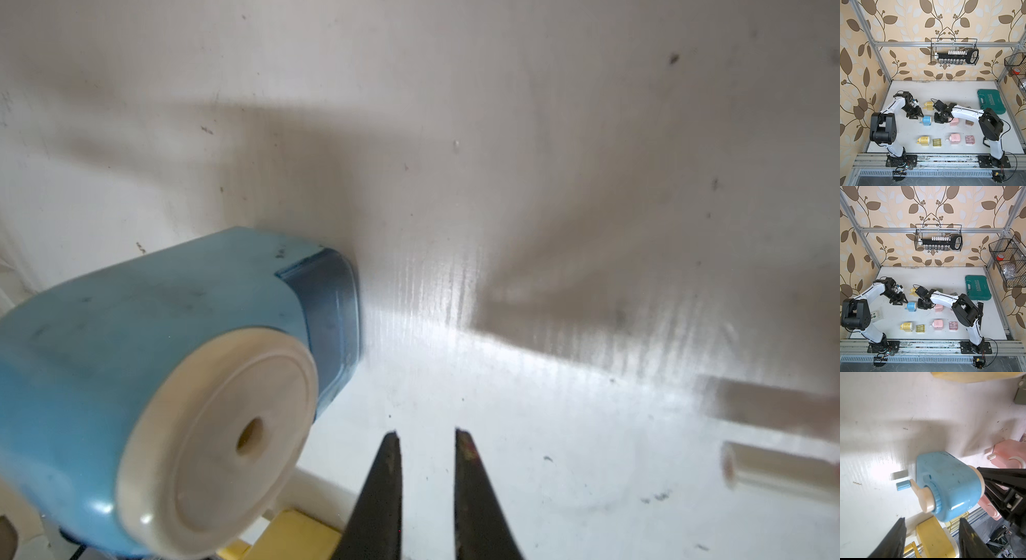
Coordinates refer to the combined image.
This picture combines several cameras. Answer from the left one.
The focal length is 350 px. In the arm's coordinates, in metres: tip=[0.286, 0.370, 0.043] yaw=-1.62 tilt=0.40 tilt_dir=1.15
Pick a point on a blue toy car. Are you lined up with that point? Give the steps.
Blue toy car: pixel (327, 303)
Spot straight below the gripper: (459, 379)
Offset right in the image: about -0.041 m
Offset up in the image: about 0.030 m
Image right, in the arm's axes = (cos(yaw), sin(yaw)) = (cos(-1.62), sin(-1.62)) = (-0.049, -0.999)
Image up, in the arm's axes = (-sin(yaw), cos(yaw)) = (0.999, -0.049)
Move = offset right * image right + offset up * image up = -0.041 * (-0.049, -0.999) + 0.030 * (0.999, -0.049) = (0.032, 0.039) m
Goal = tip + move = (0.286, 0.370) + (0.032, 0.039) = (0.318, 0.409) m
Distance to move = sqrt(0.032^2 + 0.039^2) = 0.050 m
Lined up (within 0.02 m)? 0.050 >= 0.02, so no
